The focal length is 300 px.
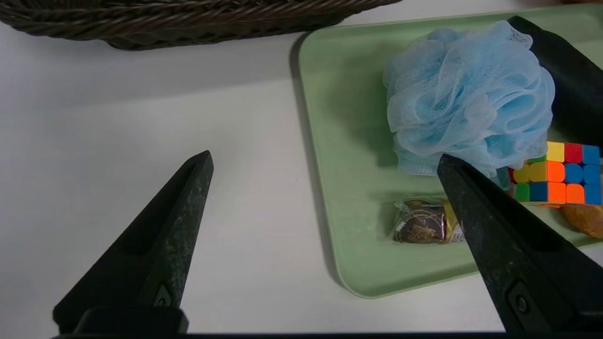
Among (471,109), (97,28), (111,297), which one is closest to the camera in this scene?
(111,297)

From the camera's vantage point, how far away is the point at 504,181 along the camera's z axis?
0.309m

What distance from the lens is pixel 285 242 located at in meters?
0.291

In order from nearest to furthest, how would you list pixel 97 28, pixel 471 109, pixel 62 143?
pixel 97 28
pixel 471 109
pixel 62 143

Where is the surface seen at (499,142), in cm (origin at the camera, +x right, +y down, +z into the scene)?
(15.0, -2.2, 22.7)

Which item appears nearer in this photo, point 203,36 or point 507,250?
point 507,250

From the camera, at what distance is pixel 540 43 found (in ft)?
1.003

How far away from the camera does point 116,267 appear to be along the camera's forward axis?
0.228 ft

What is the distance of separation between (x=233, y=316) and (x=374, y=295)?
0.134 m

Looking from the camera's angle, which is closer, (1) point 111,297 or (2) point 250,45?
(1) point 111,297

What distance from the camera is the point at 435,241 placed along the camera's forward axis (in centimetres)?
27.8

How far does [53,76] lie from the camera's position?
0.929ft

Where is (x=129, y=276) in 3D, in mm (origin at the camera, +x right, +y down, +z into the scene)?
(-38, 23, 67)

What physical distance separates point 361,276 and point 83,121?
0.302 m

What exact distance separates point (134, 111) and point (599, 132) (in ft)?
1.536

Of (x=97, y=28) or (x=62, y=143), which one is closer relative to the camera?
(x=97, y=28)

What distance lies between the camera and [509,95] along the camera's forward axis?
21.2 centimetres

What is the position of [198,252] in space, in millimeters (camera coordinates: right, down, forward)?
(-95, 75, 281)

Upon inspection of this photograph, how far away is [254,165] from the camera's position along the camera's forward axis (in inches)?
11.67

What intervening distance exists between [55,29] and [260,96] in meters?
0.164

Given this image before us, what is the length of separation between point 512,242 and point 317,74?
26.5 cm

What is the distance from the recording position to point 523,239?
0.079 meters

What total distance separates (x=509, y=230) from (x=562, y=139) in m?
0.355
